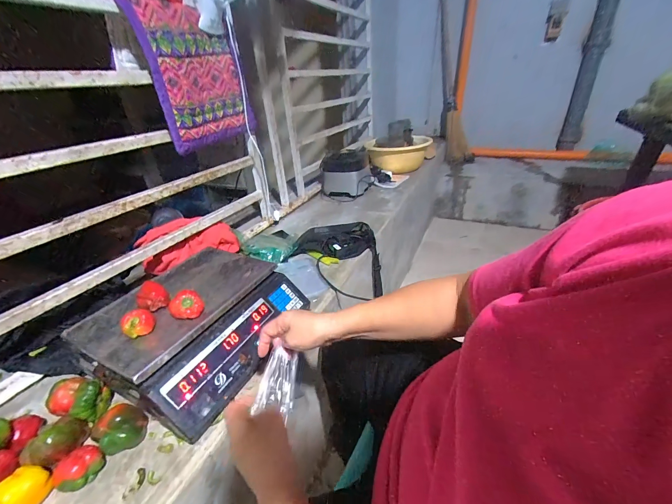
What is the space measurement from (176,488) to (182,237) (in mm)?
564

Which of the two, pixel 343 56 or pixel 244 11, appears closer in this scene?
pixel 244 11

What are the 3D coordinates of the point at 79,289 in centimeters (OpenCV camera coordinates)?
(-52.3, 7.8, 60.3)

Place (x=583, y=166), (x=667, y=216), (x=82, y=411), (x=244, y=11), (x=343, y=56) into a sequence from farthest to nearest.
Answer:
(x=583, y=166)
(x=343, y=56)
(x=244, y=11)
(x=82, y=411)
(x=667, y=216)

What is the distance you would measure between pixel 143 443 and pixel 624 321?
59.7 centimetres

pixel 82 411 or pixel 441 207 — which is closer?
pixel 82 411

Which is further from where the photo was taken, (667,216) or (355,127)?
(355,127)

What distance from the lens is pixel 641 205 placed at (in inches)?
7.58

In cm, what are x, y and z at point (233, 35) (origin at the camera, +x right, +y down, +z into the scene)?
(-27.4, -58.3, 79.3)

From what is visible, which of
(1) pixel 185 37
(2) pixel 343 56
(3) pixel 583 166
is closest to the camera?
(1) pixel 185 37

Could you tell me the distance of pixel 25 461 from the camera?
0.406m

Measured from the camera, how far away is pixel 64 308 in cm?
62.1

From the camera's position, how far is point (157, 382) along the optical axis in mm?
448

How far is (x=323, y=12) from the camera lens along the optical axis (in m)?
1.157

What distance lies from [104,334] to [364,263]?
0.635 m

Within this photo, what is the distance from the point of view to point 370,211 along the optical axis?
1137mm

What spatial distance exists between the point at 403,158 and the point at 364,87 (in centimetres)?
45.1

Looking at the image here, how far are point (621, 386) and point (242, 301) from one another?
554 millimetres

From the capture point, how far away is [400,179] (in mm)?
1429

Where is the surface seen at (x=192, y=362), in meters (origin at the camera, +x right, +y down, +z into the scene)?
(-0.236, 0.182, 0.487)

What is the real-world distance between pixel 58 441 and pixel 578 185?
2.425 meters

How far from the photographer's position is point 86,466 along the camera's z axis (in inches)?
16.03

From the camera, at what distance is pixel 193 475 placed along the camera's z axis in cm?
41.8
